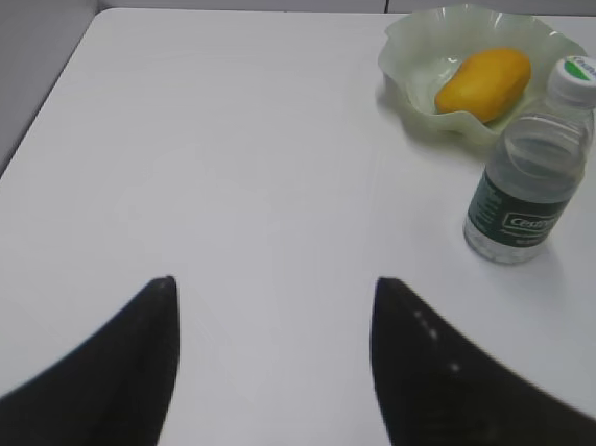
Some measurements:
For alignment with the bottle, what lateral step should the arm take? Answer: 17.7 cm right
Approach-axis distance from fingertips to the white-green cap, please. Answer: 20.1 cm
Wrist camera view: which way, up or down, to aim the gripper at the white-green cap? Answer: up
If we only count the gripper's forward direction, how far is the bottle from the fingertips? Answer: 22.1 cm
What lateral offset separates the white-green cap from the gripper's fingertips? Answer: 17.7 cm right
